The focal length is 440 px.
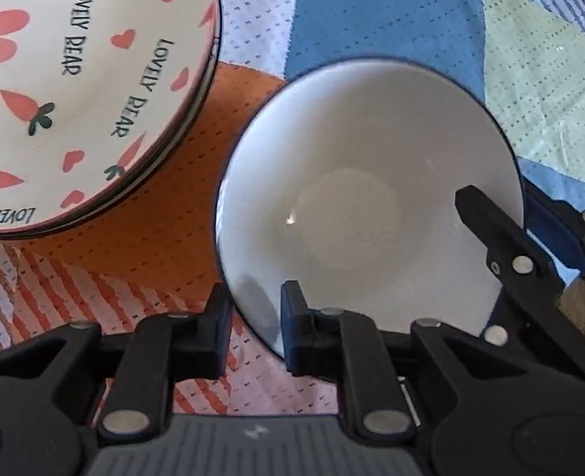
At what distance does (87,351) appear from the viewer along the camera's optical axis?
0.08 m

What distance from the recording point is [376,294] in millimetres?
172

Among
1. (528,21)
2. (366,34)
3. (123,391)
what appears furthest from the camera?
(528,21)

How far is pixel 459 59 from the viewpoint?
0.24 metres

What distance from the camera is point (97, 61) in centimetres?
18.6

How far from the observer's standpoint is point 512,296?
130mm

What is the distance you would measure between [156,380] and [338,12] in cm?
22.4

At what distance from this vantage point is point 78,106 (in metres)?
0.18

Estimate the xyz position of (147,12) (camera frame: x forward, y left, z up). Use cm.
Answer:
(18.7, 6.9, 10.8)

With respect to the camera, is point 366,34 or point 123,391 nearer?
point 123,391

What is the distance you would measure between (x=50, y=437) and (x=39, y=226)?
0.13 metres

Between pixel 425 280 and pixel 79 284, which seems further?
pixel 79 284

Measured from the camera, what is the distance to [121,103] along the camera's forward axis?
0.610 feet

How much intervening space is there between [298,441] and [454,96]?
0.427 feet

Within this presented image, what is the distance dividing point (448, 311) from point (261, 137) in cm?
9.8

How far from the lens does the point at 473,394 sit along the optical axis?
0.222ft

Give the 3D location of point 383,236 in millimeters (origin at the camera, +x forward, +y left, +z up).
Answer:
(177, -37, 0)

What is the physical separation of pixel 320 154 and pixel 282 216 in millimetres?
27

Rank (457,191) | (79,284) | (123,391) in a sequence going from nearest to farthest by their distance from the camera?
(123,391), (457,191), (79,284)

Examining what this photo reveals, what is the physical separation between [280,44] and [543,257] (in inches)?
6.63

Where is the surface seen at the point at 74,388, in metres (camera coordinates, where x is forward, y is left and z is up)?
(0.071, 0.038, -0.028)

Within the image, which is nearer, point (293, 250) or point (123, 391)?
point (123, 391)

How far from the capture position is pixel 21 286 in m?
0.20
